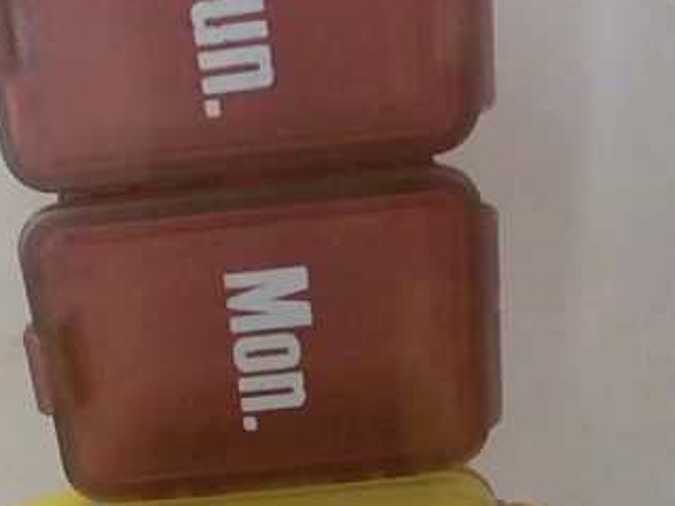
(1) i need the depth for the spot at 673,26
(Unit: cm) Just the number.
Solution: 12.8
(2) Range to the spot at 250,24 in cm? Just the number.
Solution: 6.3
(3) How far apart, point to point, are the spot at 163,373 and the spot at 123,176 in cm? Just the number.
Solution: 1.7
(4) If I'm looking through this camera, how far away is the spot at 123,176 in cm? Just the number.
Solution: 6.6
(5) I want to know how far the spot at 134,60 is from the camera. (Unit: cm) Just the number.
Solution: 6.3
